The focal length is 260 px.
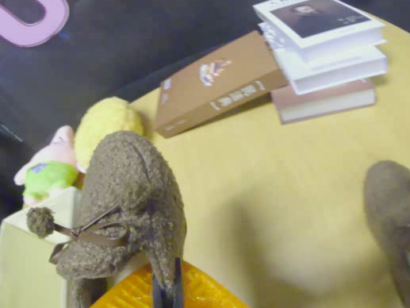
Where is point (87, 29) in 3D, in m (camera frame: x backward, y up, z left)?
(-0.625, 0.424, 0.327)

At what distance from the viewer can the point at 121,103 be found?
52.3 centimetres

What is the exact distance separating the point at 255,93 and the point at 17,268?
0.514 meters

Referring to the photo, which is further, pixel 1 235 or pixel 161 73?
pixel 161 73

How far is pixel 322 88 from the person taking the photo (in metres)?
0.370

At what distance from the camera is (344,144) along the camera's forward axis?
0.351m

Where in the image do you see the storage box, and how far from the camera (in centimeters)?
(17,271), 29.2 centimeters

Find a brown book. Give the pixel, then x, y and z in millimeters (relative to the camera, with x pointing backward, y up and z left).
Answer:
(217, 84), at (-450, 142, -24)

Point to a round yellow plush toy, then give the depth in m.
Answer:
(108, 123), 0.481 m

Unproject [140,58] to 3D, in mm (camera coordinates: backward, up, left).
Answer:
(-733, 339, 188)

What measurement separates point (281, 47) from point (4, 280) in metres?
0.644

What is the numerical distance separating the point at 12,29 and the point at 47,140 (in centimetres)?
54.2

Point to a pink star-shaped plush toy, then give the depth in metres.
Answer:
(47, 165), 0.517 metres

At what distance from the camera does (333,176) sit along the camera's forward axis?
33.3 cm

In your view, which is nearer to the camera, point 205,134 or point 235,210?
point 235,210

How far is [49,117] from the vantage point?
83.8 cm

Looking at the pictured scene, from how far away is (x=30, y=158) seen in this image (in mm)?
897

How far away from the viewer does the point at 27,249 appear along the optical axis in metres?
0.334

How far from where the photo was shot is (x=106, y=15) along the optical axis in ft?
1.973

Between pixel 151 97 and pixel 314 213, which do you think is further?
pixel 151 97

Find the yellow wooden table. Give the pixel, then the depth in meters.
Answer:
[291, 201], 0.340 meters

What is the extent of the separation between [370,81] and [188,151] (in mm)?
346
